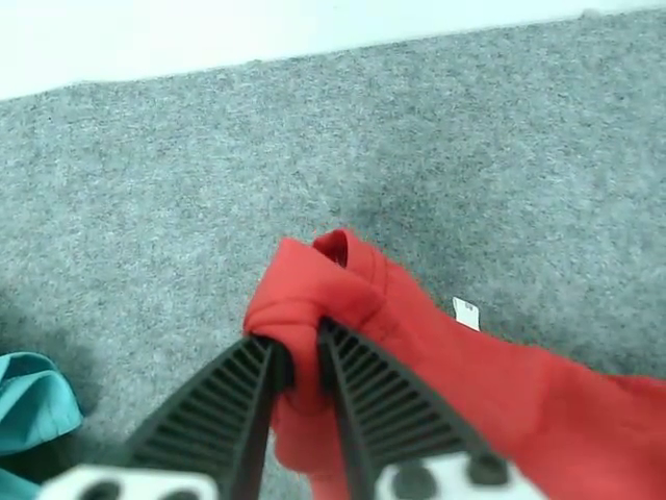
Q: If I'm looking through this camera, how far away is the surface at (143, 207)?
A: around 26.7 centimeters
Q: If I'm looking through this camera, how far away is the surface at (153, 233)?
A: around 26.2 centimeters
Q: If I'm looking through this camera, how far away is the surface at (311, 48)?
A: around 29.1 centimeters
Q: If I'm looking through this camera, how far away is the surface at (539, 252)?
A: around 25.0 centimeters
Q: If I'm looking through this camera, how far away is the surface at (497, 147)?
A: around 27.0 centimeters
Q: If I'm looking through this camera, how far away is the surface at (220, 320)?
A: around 24.6 centimeters
